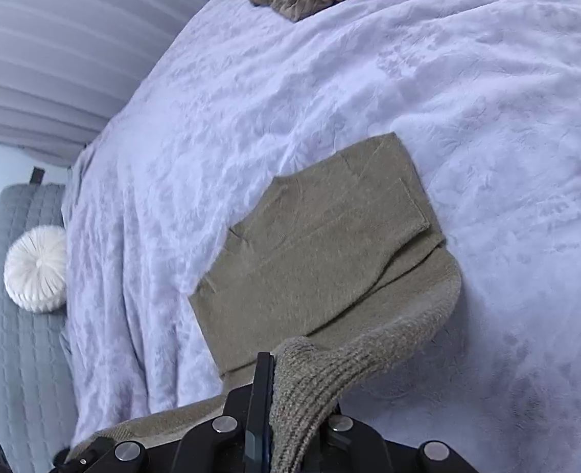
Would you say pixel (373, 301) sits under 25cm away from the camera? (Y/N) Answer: N.
